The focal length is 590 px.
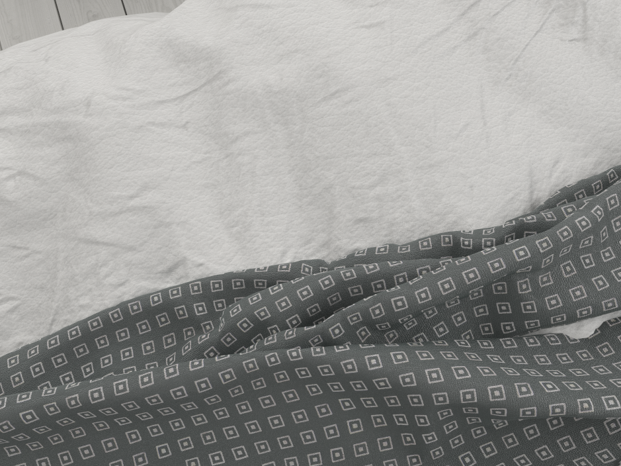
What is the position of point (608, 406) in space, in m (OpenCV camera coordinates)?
(0.24, 0.14, 0.47)

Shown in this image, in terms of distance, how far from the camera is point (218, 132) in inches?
26.1

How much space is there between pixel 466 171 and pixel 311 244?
0.18 meters

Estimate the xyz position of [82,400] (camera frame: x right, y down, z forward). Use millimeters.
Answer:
(-199, 146, 517)

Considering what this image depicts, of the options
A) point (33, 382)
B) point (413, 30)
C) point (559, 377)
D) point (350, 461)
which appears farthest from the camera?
point (413, 30)

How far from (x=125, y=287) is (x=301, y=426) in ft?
0.77

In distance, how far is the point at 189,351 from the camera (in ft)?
1.87

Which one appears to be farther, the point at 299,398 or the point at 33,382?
the point at 33,382

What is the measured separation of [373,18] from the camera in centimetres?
67

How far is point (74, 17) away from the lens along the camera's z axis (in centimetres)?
131

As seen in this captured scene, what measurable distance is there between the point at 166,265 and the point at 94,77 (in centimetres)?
25

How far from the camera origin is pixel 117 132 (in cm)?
66

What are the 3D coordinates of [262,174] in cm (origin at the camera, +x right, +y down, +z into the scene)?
(-5, -6, 64)

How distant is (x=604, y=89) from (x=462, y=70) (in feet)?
0.52

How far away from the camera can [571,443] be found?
522 mm

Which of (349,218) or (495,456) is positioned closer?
(495,456)

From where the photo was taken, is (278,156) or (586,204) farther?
(278,156)

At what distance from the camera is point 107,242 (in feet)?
2.05

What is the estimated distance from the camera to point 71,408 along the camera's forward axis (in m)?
0.52

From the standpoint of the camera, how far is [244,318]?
555 millimetres

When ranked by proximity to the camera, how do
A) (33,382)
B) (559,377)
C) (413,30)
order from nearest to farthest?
(559,377) → (33,382) → (413,30)

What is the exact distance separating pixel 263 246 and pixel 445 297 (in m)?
0.20

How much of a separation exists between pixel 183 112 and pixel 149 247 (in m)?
0.16
